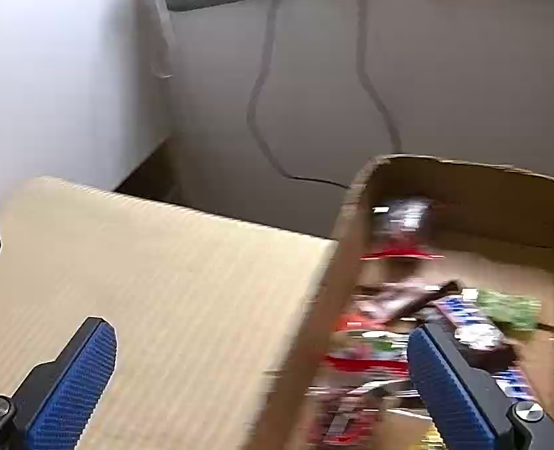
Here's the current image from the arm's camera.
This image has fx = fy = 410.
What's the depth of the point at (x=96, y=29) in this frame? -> 53 centimetres
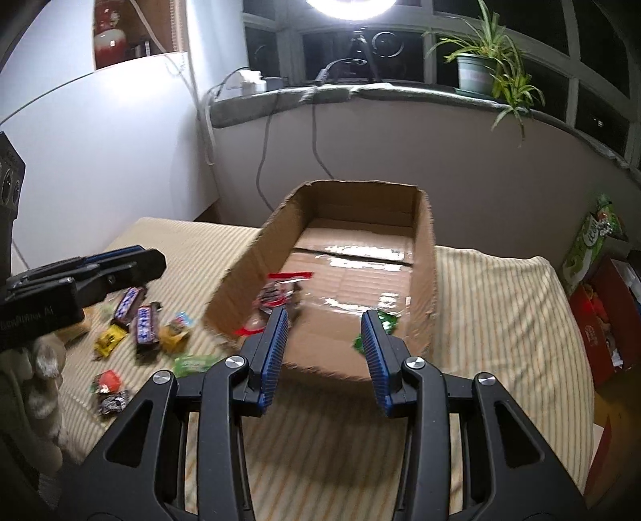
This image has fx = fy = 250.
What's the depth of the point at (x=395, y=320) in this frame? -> 22 centimetres
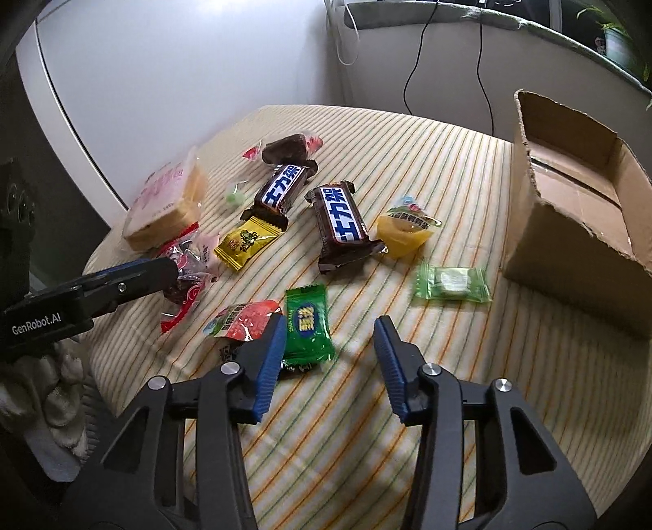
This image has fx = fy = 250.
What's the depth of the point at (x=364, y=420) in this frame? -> 10 centimetres
